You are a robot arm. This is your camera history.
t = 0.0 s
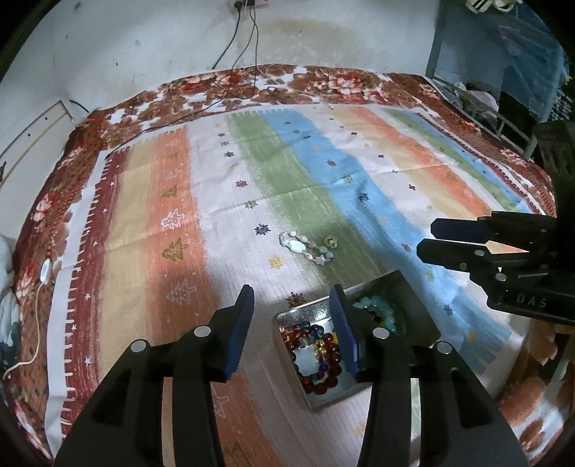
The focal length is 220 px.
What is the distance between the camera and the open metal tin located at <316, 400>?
about 18.1cm
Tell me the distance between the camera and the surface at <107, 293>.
about 23.3cm
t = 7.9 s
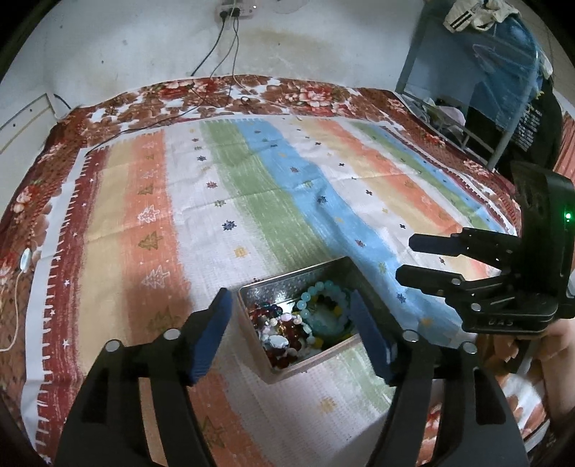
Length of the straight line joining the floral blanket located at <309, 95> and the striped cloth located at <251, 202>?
about 82.1cm
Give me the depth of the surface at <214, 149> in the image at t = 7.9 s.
about 51.0cm
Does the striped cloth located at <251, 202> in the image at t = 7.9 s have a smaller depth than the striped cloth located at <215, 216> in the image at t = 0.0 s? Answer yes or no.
no
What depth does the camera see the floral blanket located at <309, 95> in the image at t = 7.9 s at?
about 91.2cm
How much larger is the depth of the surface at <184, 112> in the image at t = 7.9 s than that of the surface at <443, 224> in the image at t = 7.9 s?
about 16.5cm
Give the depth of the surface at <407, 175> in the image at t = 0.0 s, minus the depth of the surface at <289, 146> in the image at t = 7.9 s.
-13.1cm
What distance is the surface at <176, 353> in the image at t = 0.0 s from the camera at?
about 6.7cm
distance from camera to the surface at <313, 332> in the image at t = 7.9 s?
about 25.3cm
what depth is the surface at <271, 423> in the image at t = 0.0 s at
about 16.1cm
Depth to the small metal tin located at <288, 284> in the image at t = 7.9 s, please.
about 24.7cm
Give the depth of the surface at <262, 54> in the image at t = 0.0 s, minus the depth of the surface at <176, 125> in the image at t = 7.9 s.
20.0cm
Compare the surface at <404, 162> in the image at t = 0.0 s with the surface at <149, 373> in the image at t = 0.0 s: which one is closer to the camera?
the surface at <149, 373> in the image at t = 0.0 s
